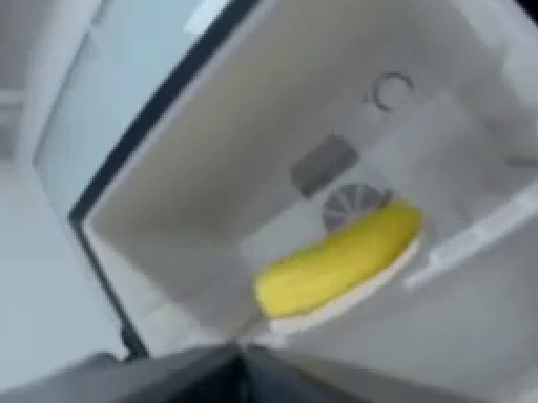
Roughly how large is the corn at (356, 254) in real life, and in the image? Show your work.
Actual span ~ 15.4 cm
Endpoints: (259, 306), (422, 220)
Span in pixels = sqrt((422 - 259)**2 + (306 - 220)**2) = 184 px
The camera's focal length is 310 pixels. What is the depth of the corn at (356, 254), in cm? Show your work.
Distance from the camera = focal length * actual span / span in pixels = 310 * 15.4 / 184 = 25.9 cm
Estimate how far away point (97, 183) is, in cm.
28.6
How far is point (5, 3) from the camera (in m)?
1.79
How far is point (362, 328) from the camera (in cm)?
37.2
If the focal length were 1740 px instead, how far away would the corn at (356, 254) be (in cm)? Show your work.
Distance from the camera = focal length * actual span / span in pixels = 1740 * 15.4 / 184 = 145.6 cm
